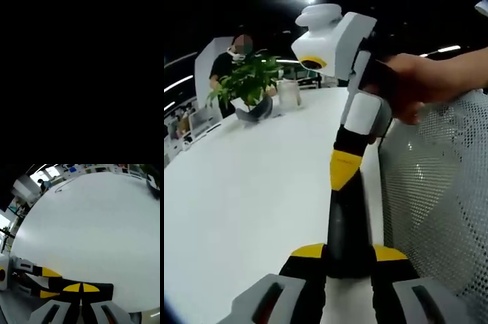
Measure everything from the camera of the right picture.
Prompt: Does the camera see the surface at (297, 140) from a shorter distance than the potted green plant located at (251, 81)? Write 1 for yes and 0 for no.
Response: 1

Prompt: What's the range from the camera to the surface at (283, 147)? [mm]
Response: It's roughly 300 mm from the lens.

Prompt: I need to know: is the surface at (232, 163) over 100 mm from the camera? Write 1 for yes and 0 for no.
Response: 1

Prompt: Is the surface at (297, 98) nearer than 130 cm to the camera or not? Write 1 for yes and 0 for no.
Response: 1

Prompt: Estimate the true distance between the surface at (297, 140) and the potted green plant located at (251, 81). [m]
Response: That's roughly 0.421 m.

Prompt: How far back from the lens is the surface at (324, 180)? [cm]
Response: Depth: 20.1 cm.

